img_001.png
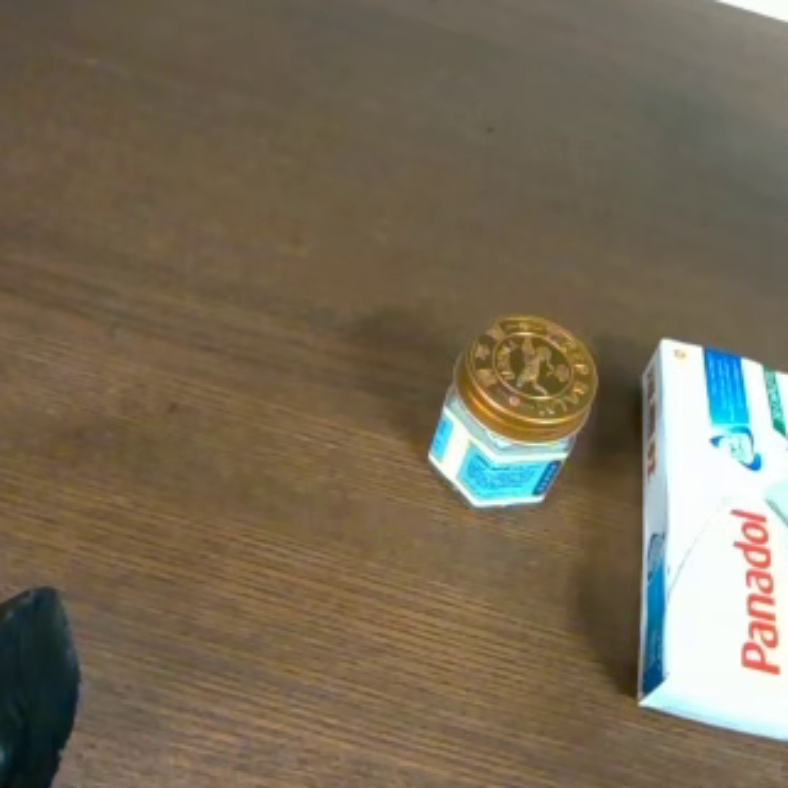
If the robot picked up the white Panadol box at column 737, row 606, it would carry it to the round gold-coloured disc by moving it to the left in the frame.
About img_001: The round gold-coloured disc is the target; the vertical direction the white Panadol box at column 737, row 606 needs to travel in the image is up.
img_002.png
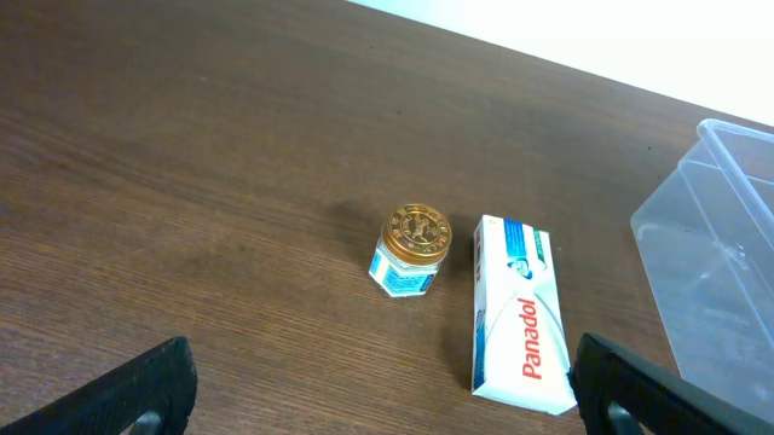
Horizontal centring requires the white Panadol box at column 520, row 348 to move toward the left.
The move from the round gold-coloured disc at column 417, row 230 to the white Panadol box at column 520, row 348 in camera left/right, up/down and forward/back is 0.056 meters to the right, 0.065 meters down and 0.008 meters back.
